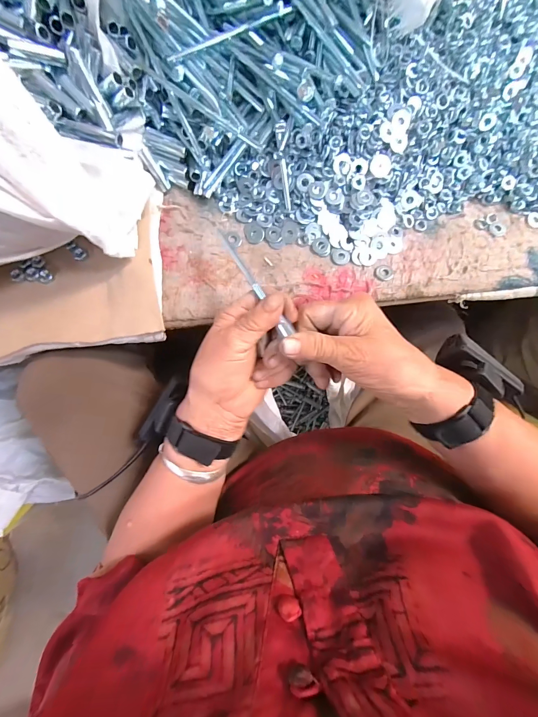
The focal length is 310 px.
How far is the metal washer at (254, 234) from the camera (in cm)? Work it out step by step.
Endpoints: (254, 221), (254, 244)
True size ≈ 2.5 cm
Size in the image = 244 − 221 = 23 px
Distance from the camera = focal length × true size / size in the image = 310 × 2.5 / 23 = 33.7 cm
